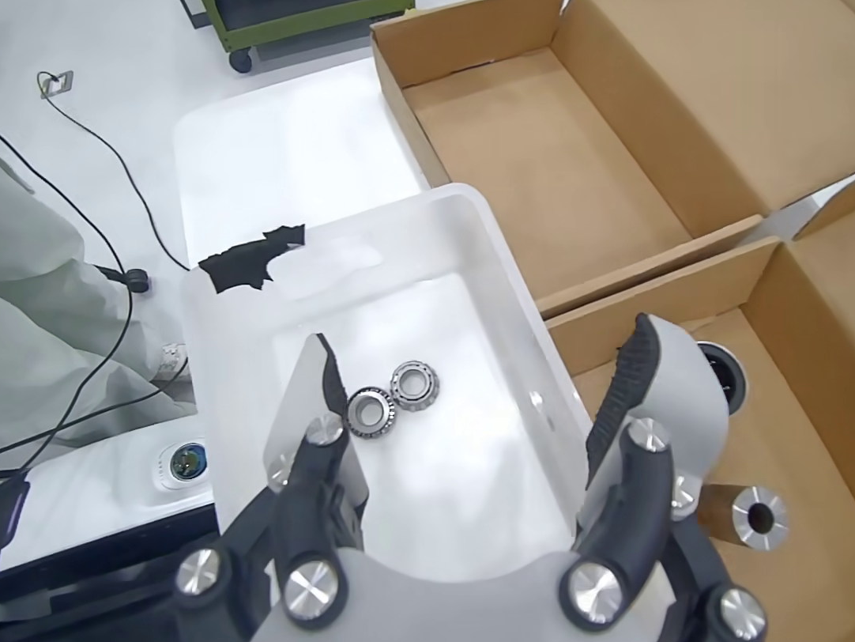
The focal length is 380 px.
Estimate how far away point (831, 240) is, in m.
0.248
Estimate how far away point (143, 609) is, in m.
0.473
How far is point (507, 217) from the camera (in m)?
0.343
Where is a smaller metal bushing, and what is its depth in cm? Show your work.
Position in the image: (414, 380)
Endpoints: (414, 360), (414, 410)
Size in the image = 410 - 360 = 50 px
True size: about 3.7 cm
Distance = focal length * true size / size in the image = 380 * 3.7 / 50 = 28.1 cm
